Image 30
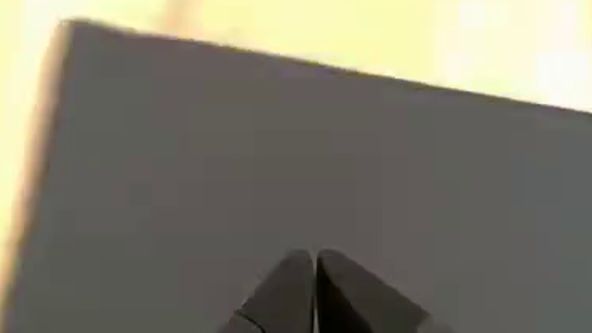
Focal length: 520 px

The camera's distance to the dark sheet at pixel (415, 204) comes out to 9 inches.
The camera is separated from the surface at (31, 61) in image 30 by 8 inches.
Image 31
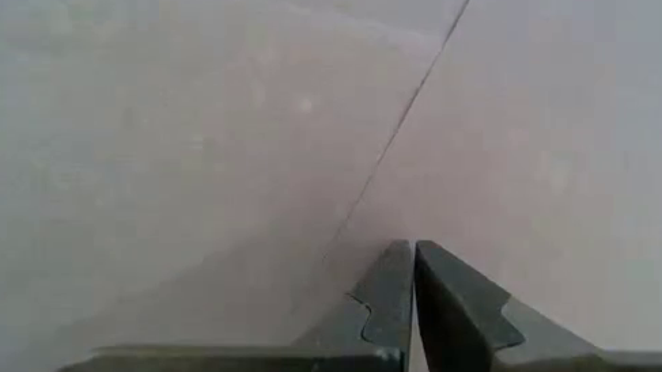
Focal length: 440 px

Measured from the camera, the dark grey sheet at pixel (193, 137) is 5 inches away.
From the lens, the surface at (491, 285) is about 3 inches away.
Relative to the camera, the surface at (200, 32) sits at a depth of 5 inches.
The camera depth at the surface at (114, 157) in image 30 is 8 inches.
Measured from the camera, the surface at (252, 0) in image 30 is 9 inches away.
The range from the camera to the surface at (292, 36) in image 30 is 9 inches.
